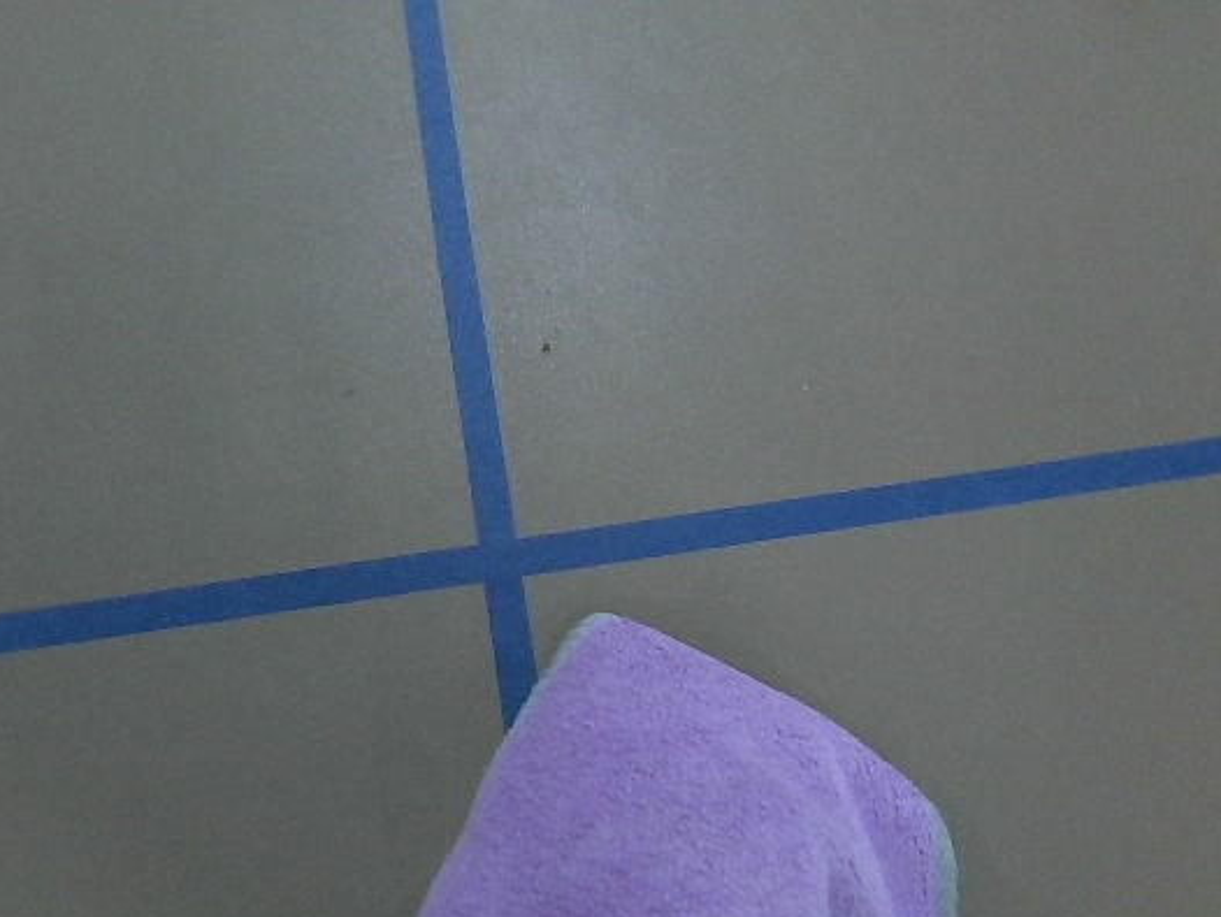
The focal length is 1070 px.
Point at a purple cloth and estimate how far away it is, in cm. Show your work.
Pixel: (641, 822)
Endpoints: (444, 864), (950, 864)
Span in pixels = 950 - 444 = 506 px
Physical span ≈ 11.9 cm
Distance from the camera = focal length * physical span / span in pixels = 1070 * 11.9 / 506 = 25.2 cm
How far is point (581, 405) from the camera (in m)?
0.289
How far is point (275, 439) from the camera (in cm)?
28.5
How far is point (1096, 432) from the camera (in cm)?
29.2
